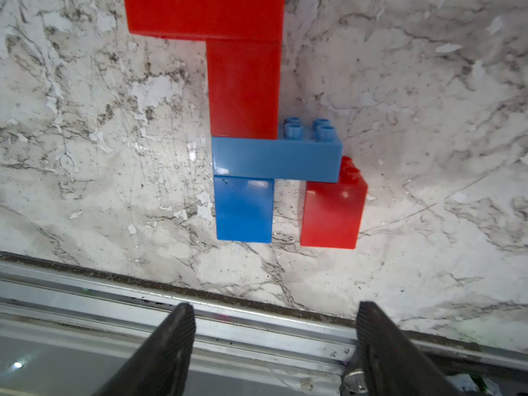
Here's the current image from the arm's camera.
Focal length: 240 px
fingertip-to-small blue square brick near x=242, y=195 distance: 5 centimetres
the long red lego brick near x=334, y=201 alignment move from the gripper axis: right: 3 centimetres, up: 2 centimetres
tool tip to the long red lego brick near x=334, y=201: 6 centimetres
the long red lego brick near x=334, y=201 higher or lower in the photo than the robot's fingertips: higher
